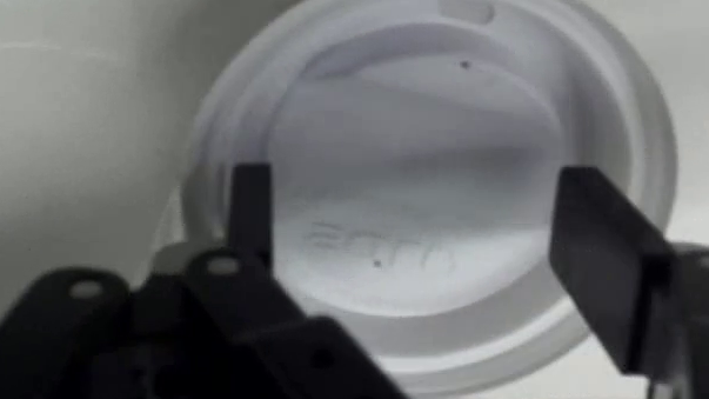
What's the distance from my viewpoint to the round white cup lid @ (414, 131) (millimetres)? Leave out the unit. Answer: 164
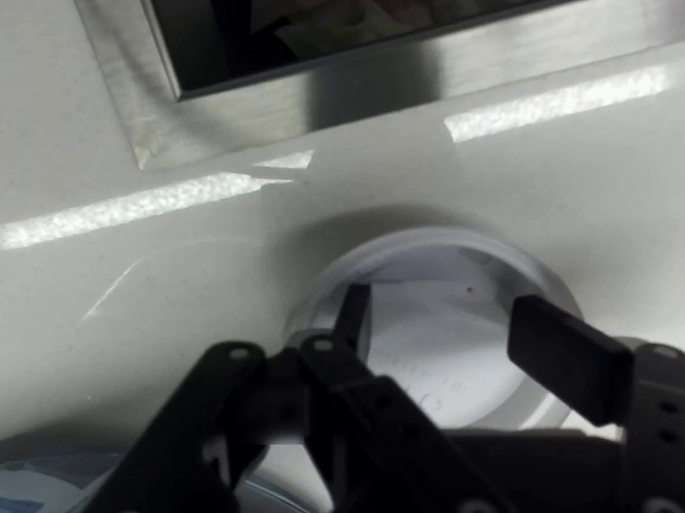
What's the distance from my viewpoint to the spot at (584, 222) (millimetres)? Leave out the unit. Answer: 157
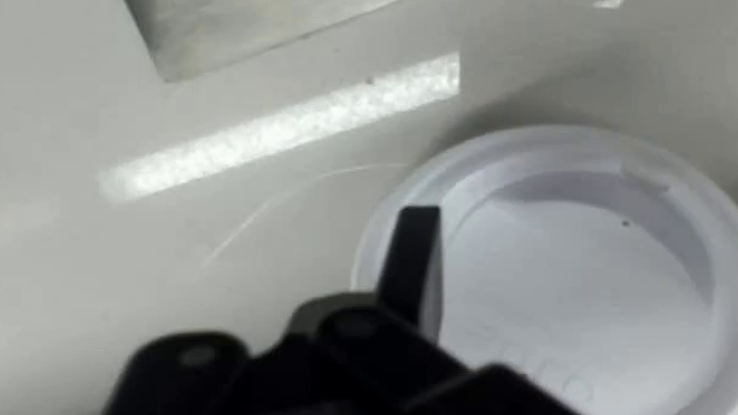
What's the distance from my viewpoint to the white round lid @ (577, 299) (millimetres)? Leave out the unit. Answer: 197
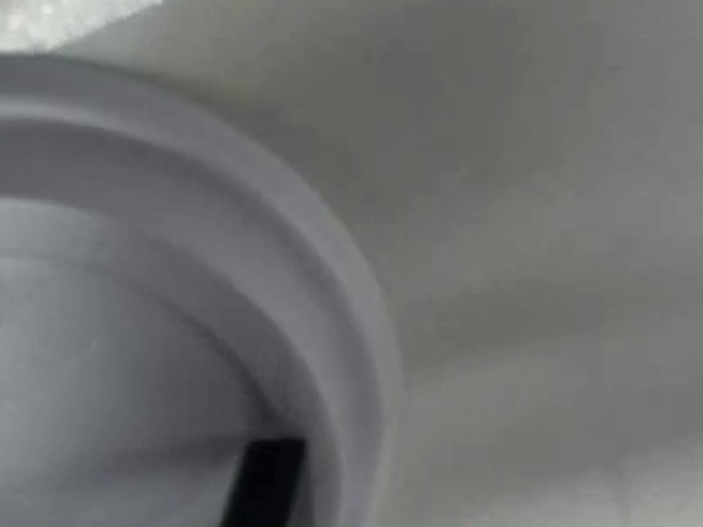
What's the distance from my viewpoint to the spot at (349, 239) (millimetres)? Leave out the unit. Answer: 160
